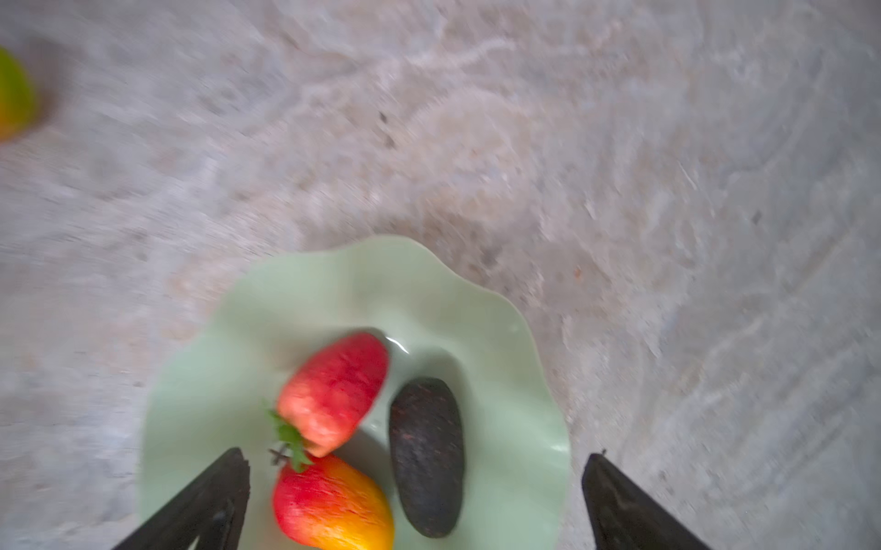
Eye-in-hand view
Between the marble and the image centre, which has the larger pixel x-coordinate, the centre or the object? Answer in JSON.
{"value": "the object"}
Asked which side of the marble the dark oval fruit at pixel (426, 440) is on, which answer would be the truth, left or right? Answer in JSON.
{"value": "left"}
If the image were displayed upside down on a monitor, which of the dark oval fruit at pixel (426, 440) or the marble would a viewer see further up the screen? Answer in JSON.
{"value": "the dark oval fruit"}
